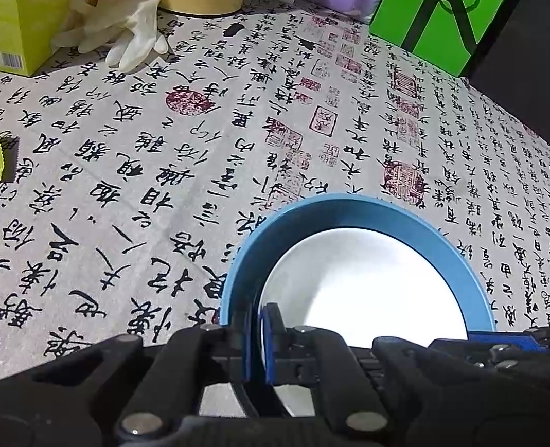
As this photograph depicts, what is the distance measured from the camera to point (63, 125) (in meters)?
0.276

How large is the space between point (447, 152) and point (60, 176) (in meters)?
0.398

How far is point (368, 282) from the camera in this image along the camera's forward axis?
0.687 feet

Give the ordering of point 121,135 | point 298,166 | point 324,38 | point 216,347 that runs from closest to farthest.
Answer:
1. point 216,347
2. point 121,135
3. point 298,166
4. point 324,38

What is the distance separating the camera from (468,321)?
7.70 inches

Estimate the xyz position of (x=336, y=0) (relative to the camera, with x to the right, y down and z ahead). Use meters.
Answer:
(0.108, -0.374, 0.566)

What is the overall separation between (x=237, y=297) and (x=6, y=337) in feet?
0.471

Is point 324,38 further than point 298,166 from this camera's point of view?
Yes

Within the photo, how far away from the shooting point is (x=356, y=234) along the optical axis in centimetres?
21.1

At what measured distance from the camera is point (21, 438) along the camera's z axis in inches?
1.80

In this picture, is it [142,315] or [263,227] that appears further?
[142,315]

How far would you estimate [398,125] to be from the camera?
16.32 inches

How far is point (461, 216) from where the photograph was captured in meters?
0.354

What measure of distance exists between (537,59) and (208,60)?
0.534 m

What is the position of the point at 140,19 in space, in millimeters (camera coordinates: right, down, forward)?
(-137, -211, 340)

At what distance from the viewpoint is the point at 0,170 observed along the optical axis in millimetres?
224

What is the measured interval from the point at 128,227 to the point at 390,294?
171 mm

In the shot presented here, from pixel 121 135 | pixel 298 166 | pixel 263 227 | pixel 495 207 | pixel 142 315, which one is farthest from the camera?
pixel 495 207

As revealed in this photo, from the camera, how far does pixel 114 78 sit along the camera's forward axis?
32.8 centimetres

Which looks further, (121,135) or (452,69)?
(452,69)

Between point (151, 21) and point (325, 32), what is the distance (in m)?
0.266

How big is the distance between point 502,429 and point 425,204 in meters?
0.316

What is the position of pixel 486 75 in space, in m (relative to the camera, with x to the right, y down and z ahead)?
(0.367, -0.251, 0.555)
